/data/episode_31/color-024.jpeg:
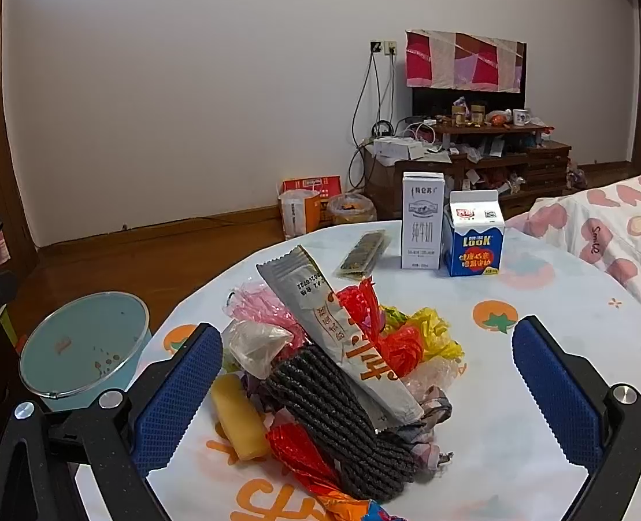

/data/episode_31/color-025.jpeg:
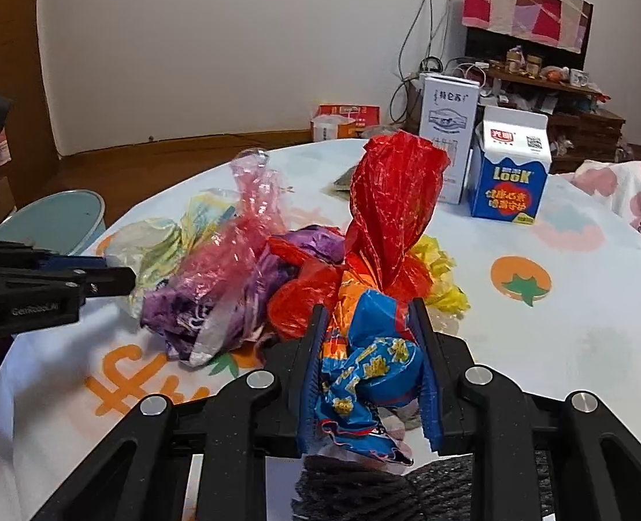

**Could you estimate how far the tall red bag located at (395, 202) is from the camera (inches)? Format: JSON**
{"estimate_in": 5.5}

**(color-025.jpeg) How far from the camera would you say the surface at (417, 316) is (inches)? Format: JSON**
{"estimate_in": 4.1}

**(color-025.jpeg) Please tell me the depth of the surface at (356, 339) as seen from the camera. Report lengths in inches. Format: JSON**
{"estimate_in": 4.3}

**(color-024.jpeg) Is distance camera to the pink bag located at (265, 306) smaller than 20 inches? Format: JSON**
{"estimate": true}

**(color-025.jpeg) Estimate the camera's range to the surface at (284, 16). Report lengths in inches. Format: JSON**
{"estimate_in": 63.2}

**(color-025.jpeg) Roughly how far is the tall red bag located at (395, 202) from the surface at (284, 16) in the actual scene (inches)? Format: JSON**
{"estimate_in": 77.5}

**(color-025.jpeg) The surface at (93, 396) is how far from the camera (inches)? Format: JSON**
{"estimate_in": 6.8}

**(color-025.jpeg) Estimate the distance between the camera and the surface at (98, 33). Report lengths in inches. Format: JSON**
{"estimate_in": 59.4}

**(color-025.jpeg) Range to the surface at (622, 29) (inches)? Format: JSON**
{"estimate_in": 59.0}

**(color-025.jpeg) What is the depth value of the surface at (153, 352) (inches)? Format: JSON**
{"estimate_in": 8.5}

